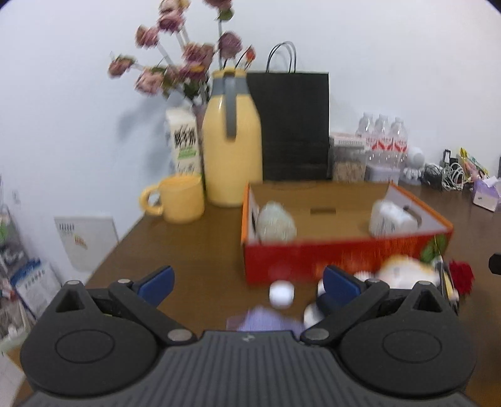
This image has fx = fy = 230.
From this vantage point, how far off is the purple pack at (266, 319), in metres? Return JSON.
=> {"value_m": 0.235}
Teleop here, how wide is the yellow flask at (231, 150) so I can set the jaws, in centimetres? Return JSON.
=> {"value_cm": 13.3}
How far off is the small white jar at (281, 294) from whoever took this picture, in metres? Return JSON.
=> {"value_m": 0.265}
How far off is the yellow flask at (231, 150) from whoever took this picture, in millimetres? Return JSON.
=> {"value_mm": 487}
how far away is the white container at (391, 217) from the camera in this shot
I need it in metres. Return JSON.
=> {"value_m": 0.332}
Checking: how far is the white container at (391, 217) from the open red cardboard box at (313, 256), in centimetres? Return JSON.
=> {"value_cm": 17.5}
